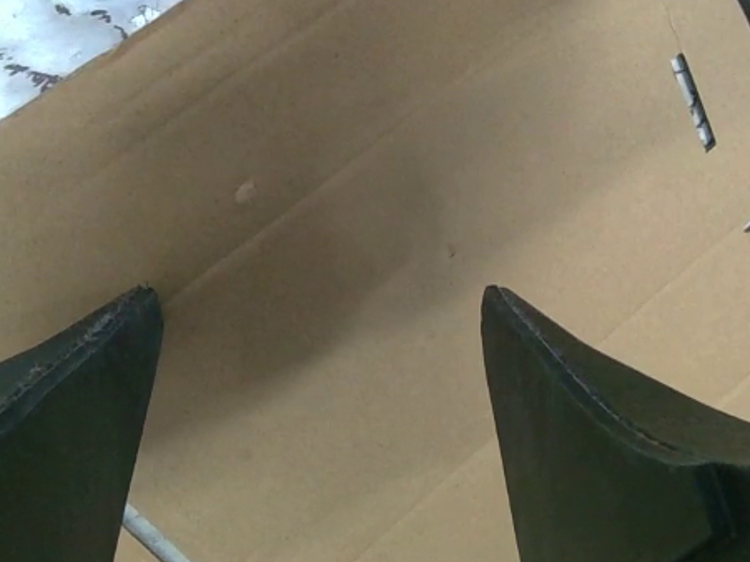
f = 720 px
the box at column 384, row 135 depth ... 16.4 centimetres
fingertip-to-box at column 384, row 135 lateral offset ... right 1.4 centimetres
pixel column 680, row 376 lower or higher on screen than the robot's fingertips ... lower
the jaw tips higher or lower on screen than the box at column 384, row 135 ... lower
